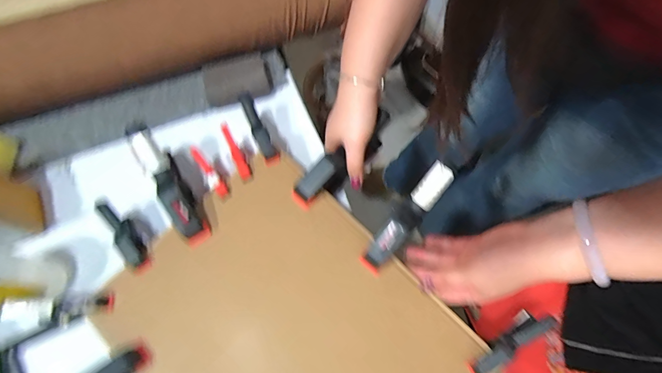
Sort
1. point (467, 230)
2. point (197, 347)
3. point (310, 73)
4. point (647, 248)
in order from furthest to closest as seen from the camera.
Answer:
point (310, 73) → point (467, 230) → point (197, 347) → point (647, 248)

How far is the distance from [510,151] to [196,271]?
632mm

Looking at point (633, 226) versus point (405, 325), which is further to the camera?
point (405, 325)

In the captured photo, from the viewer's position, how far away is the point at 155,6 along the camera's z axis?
519 millimetres

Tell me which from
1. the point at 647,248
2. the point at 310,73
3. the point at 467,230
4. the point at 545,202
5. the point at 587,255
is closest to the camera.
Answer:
the point at 647,248

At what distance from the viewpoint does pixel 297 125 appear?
57.7 cm

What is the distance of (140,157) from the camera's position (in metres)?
0.46

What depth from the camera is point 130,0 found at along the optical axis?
528mm

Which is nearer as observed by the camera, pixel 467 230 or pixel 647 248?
pixel 647 248

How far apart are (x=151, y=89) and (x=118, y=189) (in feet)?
0.55

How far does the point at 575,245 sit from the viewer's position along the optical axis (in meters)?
0.32

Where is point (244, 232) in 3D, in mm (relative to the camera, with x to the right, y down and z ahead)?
(-118, 62, 483)

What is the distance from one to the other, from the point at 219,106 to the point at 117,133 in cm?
16.5

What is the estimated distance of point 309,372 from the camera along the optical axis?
1.460ft

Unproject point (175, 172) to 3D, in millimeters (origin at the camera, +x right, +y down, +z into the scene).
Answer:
(-205, -18, 475)

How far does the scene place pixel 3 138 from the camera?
540 millimetres

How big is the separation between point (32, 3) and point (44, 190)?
0.29 metres

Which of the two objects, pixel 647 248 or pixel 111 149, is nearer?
pixel 647 248

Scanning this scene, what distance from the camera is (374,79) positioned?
0.42 meters

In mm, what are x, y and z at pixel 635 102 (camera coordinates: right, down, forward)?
(363, -100, 406)

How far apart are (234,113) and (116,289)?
1.006 feet

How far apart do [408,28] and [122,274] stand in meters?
0.46

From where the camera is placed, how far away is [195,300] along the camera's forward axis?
0.45 metres
